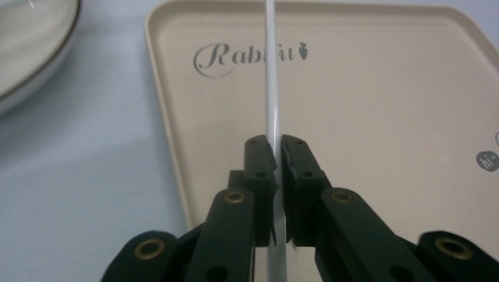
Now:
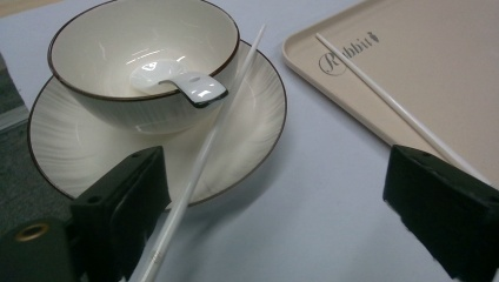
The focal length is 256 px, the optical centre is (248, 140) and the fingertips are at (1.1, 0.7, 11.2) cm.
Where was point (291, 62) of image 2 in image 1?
[148, 34]
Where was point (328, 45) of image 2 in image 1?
[231, 35]
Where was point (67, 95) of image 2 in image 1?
out of view
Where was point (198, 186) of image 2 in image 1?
out of view
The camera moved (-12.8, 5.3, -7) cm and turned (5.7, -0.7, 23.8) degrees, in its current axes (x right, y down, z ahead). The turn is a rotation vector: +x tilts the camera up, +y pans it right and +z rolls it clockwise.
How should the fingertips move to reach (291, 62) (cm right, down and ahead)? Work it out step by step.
In image 1: (148, 34)
Lens distortion: small
Corrected for the turn = (148, 34) rotated by (-5.7, 0.7, -23.8) degrees = (126, 109)
Parallax in x = 126 - 291 = -165 px
Pixels from centre = 126 - 248 = -122 px
Depth = (focal length * move right - pixels from centre * move ahead) / parallax = (256 * (-12.8) - (-122) * (-7)) / (-165) = (-3276.8 - 854) / (-165) = -4130.8 / (-165) = 25.0 cm
Right of the camera = (x - centre x) * depth / focal length = (291 - 248) * 25.0 / 256 = 4.2 cm
Down from the camera = (y - centre y) * depth / focal length = (62 - 140) * 25.0 / 256 = -7.6 cm
From the fingertips = (right, down, depth) - fingertips = (4.2, -7.6, 25.0) - (1.1, 0.7, 11.2) = (3.1, -8.3, 13.8) cm
Would the fingertips close on that exact spot? no
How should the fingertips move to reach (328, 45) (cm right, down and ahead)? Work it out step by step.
In image 1: (231, 35)
Lens distortion: small
Corrected for the turn = (231, 35) rotated by (-5.7, 0.7, -23.8) degrees = (200, 78)
Parallax in x = 200 - 328 = -128 px
Pixels from centre = 200 - 248 = -48 px
Depth = (focal length * move right - pixels from centre * move ahead) / parallax = (256 * (-12.8) - (-48) * (-7)) / (-128) = (-3276.8 - 336) / (-128) = -3612.8 / (-128) = 28.2 cm
Right of the camera: about 9.0 cm
Down from the camera: about -10.6 cm
From the fingertips = (right, down, depth) - fingertips = (9.0, -10.6, 28.2) - (1.1, 0.7, 11.2) = (7.9, -11.3, 17.0) cm
Would the fingertips close on that exact spot? no
